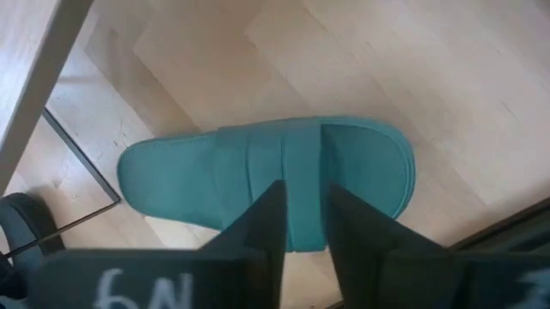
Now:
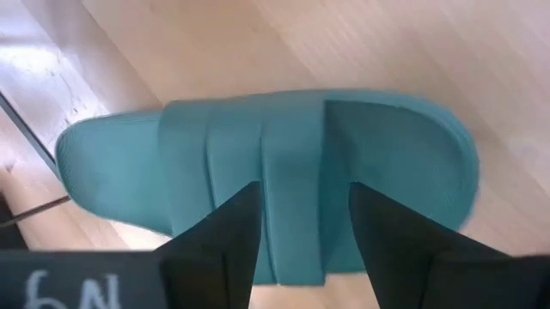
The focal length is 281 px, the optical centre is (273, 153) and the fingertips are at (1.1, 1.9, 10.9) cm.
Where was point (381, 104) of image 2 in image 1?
[355, 126]
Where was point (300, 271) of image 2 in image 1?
[309, 241]
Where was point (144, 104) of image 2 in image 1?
[183, 127]
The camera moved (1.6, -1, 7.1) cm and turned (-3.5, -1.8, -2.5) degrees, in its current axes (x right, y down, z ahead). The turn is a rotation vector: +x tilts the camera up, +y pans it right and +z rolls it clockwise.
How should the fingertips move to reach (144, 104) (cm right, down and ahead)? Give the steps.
Same point in image 1: (183, 127)
Lens distortion: small
With the camera's turn undone = (183, 127) rotated by (3.5, 1.8, 2.5) degrees = (194, 106)
Shift in x = 194 - 144 = 50 px
Pixels from centre = 194 - 273 = -79 px
Depth = (focal length * move right - pixels from centre * move ahead) / shift = (281 * 1.6 - (-79) * 7.1) / 50 = (449.6 - (-560.9)) / 50 = 1010.5 / 50 = 20.2 cm
Right of the camera = (x - centre x) * depth / focal length = (144 - 273) * 20.2 / 281 = -9.3 cm
Down from the camera = (y - centre y) * depth / focal length = (104 - 153) * 20.2 / 281 = -3.5 cm
From the fingertips = (right, down, depth) - fingertips = (-9.3, -3.5, 20.2) - (1.1, 1.9, 10.9) = (-10.4, -5.4, 9.3) cm
Between the fingers? no
